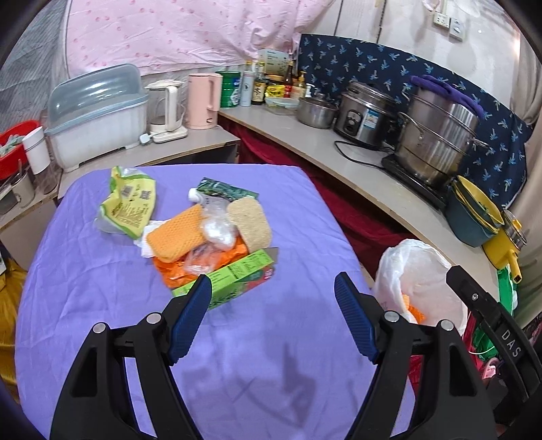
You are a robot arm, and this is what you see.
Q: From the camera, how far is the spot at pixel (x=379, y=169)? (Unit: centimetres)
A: 65.5 centimeters.
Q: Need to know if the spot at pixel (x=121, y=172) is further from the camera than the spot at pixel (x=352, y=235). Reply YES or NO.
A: NO.
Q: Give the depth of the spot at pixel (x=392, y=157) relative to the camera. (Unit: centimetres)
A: 64.9 centimeters.
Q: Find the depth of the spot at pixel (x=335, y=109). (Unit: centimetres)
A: 79.5 centimeters.
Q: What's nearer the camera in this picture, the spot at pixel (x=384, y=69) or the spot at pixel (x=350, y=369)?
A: The spot at pixel (x=350, y=369).
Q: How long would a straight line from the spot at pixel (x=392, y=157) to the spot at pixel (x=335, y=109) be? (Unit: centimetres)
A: 33.5 centimeters.
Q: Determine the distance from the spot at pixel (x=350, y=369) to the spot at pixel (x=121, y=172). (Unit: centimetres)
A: 52.6 centimeters.
